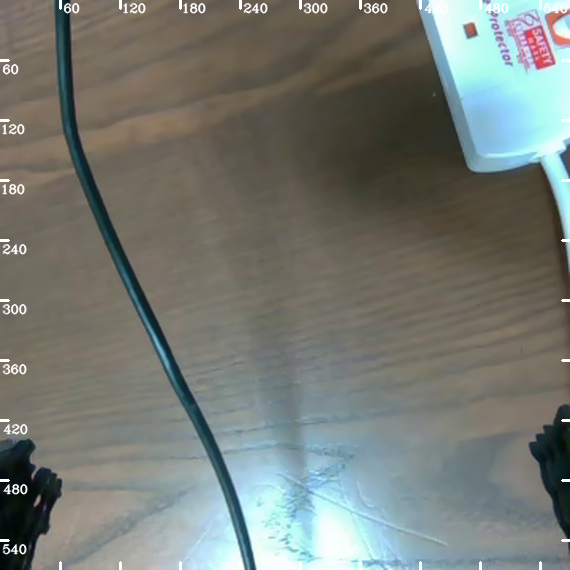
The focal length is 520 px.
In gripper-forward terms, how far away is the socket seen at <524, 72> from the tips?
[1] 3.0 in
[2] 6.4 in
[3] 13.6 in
2
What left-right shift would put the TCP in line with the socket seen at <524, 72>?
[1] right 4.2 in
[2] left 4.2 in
1
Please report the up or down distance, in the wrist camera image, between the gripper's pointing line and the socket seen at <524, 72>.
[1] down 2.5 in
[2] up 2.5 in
2
